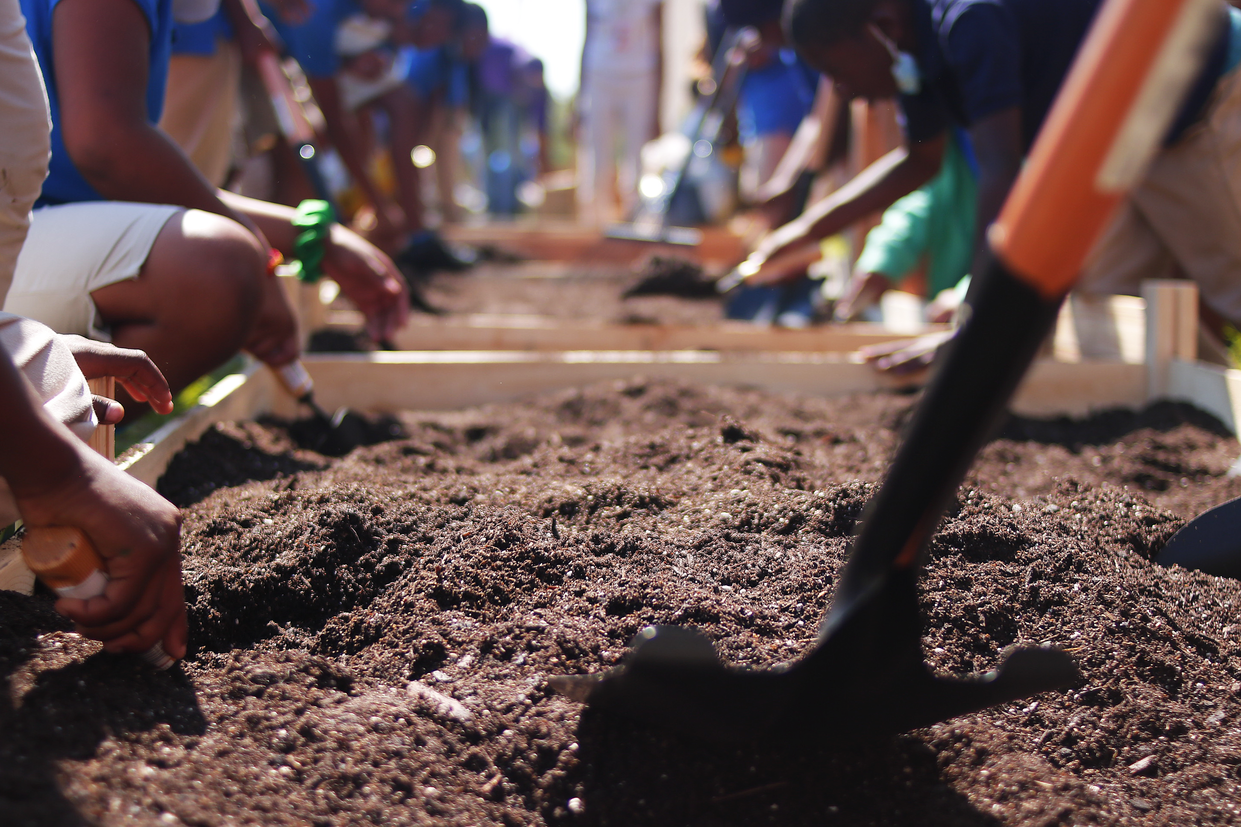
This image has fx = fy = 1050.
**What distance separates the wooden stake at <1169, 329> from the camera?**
1.389 m

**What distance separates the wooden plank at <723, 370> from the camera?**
1.422 m

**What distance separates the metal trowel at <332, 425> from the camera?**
1.224 m

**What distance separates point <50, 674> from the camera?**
0.715 m

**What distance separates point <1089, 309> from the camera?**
1.540 m

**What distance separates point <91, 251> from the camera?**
1.013 m

